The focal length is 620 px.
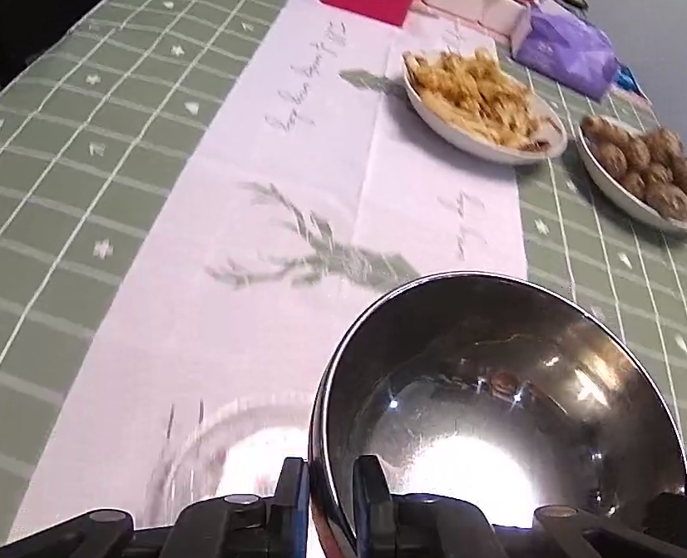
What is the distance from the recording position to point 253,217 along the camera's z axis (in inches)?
18.18

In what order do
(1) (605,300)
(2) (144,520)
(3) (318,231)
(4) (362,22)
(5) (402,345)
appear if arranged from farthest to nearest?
(4) (362,22) → (1) (605,300) → (3) (318,231) → (2) (144,520) → (5) (402,345)

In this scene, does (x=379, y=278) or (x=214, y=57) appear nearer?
(x=379, y=278)

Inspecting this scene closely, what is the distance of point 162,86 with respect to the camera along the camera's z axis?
544mm

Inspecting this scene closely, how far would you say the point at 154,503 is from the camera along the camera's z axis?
0.299 metres

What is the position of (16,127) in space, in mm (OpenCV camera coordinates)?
(-271, -130, 456)

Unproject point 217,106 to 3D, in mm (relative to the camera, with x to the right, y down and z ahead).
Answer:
(-114, -158, 545)

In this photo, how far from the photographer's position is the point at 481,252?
1.691 ft

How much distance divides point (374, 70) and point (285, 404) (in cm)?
44.7

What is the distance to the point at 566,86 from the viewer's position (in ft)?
2.753

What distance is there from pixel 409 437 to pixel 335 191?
0.340 metres

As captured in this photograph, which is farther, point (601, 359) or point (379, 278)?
point (379, 278)

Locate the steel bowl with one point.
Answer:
[501, 401]

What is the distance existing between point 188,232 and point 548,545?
38.4 cm

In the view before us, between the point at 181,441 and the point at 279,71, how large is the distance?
0.421 meters

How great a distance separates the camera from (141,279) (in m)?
0.395

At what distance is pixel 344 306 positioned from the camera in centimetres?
43.0

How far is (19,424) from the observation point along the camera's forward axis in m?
0.303

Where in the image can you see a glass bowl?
[244, 459]
